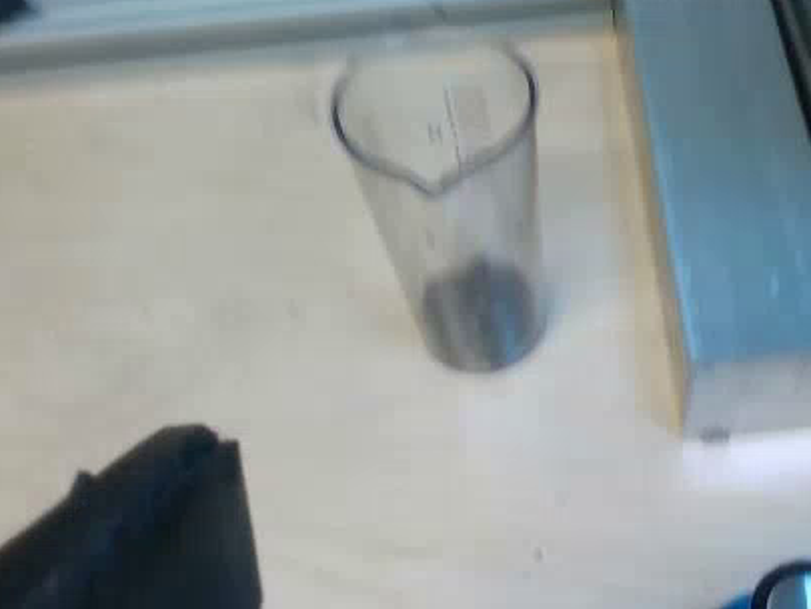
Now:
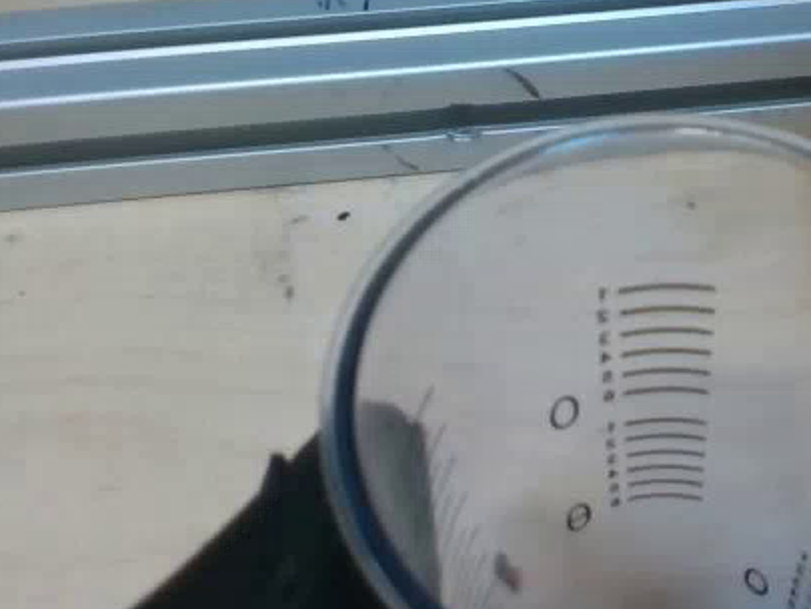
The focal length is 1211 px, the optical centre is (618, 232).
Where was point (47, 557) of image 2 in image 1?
[206, 244]
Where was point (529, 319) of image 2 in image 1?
[420, 101]
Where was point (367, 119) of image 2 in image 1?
[351, 27]
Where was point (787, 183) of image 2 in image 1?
[503, 50]
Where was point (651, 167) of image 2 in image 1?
[458, 46]
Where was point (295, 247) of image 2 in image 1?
[315, 97]
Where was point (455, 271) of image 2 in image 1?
[392, 82]
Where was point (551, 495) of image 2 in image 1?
[434, 172]
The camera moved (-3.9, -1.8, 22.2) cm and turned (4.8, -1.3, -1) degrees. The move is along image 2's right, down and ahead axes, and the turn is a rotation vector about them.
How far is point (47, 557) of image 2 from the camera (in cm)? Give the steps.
Match in image 1: (206, 244)
Lens distortion: small
Without the rotation = (206, 244) rotated by (-4.8, 1.3, 1) degrees = (234, 338)
Parallax in y = 338 - 557 = -219 px
Pixels from centre = 338 - 232 = 106 px
Depth = (focal length × move down - pixels from centre × move ahead) / parallax = (1211 × (-1.8) - 106 × 22.2) / (-219) = (-2179.8 - 2353.2) / (-219) = -4533 / (-219) = 20.7 cm
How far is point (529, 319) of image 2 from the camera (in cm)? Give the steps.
Match in image 1: (420, 101)
Lens distortion: small
Without the rotation = (420, 101) rotated by (-4.8, 1.3, 1) degrees = (451, 200)
Parallax in y = 200 - 319 = -119 px
Pixels from centre = 200 - 232 = -32 px
Depth = (focal length × move down - pixels from centre × move ahead) / parallax = (1211 × (-1.8) - (-32) × 22.2) / (-119) = (-2179.8 - (-710.4)) / (-119) = -1469.4 / (-119) = 12.3 cm
